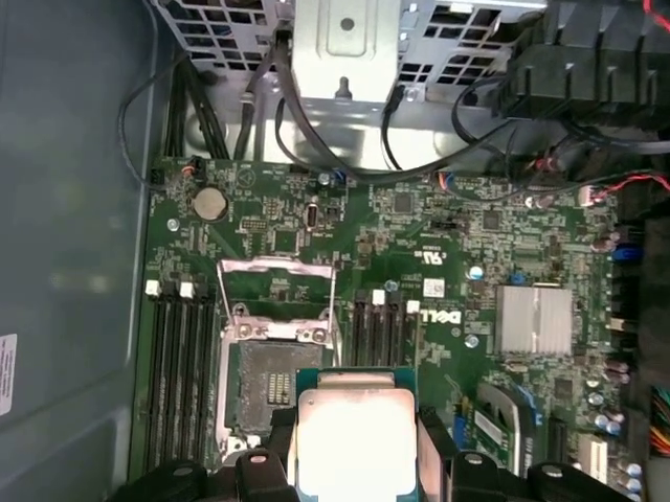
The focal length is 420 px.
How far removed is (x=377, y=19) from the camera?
7.47 inches

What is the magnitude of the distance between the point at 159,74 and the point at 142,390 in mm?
194

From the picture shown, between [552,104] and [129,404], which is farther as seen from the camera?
[129,404]

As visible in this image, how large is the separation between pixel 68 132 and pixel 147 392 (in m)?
0.16

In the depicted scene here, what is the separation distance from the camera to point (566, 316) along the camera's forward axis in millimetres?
255

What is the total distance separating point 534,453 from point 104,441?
230 millimetres

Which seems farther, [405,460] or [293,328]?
[293,328]

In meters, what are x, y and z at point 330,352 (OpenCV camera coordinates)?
(-0.002, 0.061, 0.261)

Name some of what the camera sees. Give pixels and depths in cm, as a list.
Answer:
- cpu (356, 433): 14.7 cm
- bare socket (274, 382): 25.8 cm

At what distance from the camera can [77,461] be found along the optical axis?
210mm

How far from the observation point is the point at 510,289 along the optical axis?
10.08 inches

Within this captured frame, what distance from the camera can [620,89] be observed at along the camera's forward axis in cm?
19.9

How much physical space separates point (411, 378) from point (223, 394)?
148 millimetres

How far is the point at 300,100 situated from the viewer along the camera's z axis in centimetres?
19.4

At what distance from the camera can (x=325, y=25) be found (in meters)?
0.19

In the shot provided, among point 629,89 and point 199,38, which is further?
point 199,38

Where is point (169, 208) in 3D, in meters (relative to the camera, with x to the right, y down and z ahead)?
(-0.105, -0.030, 0.265)

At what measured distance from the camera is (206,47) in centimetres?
24.9
